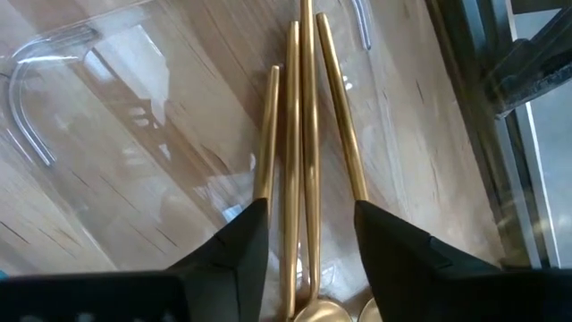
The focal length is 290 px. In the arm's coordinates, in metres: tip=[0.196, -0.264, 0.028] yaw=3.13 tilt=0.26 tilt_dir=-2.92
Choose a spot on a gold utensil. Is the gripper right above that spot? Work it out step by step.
Gold utensil: pixel (290, 215)
Going straight down, the gripper lands at: (299, 182)
Error right in the picture ≈ -0.004 m
Error up in the picture ≈ -0.017 m
Picture right, in the arm's axes = (cos(yaw), sin(yaw)) = (cos(3.13), sin(3.13)) = (-1.000, 0.012)
Picture up, in the arm's axes = (-sin(yaw), cos(yaw)) = (-0.012, -1.000)
Move = error right * picture right + error up * picture up = -0.004 * (-1.000, 0.012) + (-0.017) * (-0.012, -1.000) = (0.004, 0.017) m
Goal = tip + move = (0.196, -0.264) + (0.004, 0.017) = (0.200, -0.247) m
Distance to move = sqrt(0.004^2 + 0.017^2) = 0.017 m
Lined up (within 0.02 m)? 0.017 < 0.02, so yes
